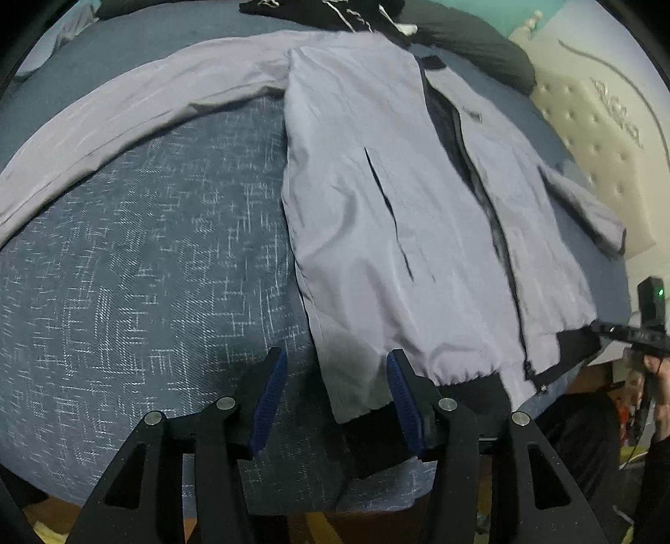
the spot at pixel <366, 173>–the spot at pixel <122, 288> distance (inches):
7.7
the spot at pixel <195, 111> distance from viewpoint (inches):
6.9
estimated 3D distance, the bed at <125, 293> to the spot at pixel <524, 338> (inches):
13.0
the spot at pixel <292, 214> z-depth (inches):
6.6
lens-to-bed at <125, 293> distance (inches):
4.8
estimated depth of the spot at pixel <122, 288> (inches):
4.8
